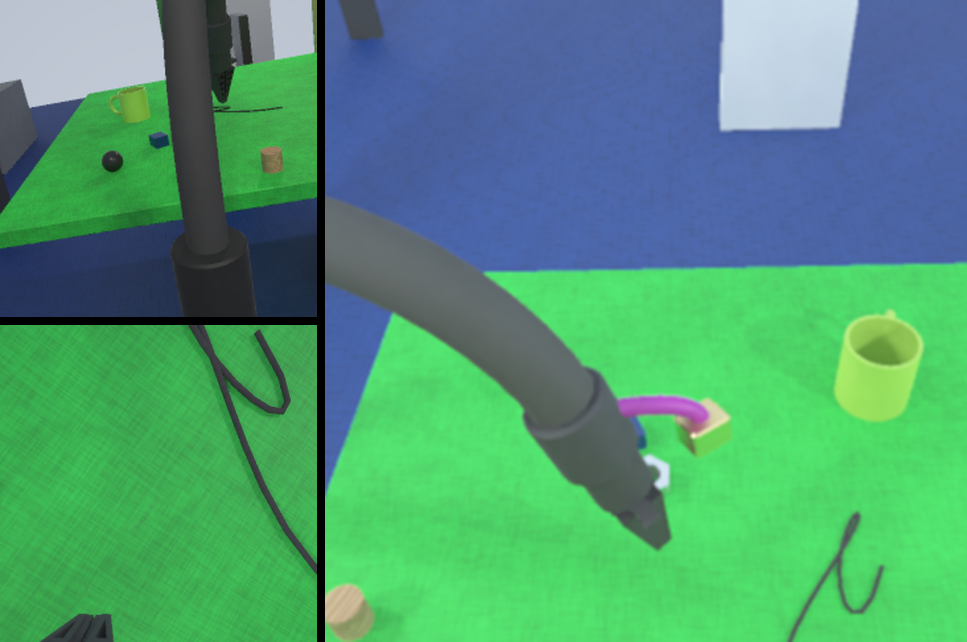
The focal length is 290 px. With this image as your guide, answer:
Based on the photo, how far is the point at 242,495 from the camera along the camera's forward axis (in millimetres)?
182

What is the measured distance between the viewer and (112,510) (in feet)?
0.554

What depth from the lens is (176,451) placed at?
0.180 meters

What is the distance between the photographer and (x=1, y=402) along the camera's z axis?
0.170 metres
